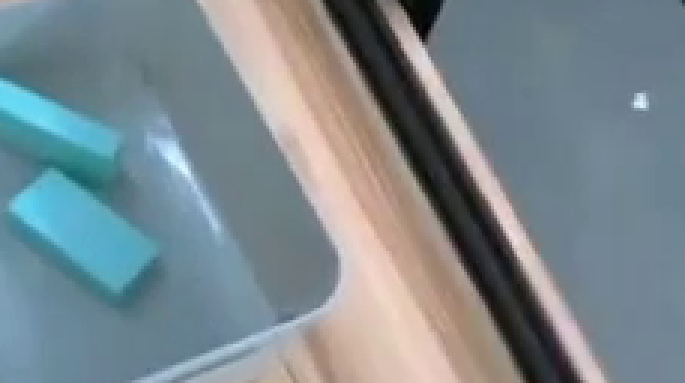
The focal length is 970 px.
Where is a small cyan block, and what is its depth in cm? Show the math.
Pixel: (64, 219)
Edge pixels: (24, 190), (136, 279)
Apparent size = sqrt((136 - 24)^2 + (279 - 190)^2) = 143 px
Actual size ≈ 6.2 cm
Depth = focal length * actual size / apparent size = 970 * 6.2 / 143 = 42.1 cm
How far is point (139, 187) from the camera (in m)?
0.45
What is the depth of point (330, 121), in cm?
51.1
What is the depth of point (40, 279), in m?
0.42
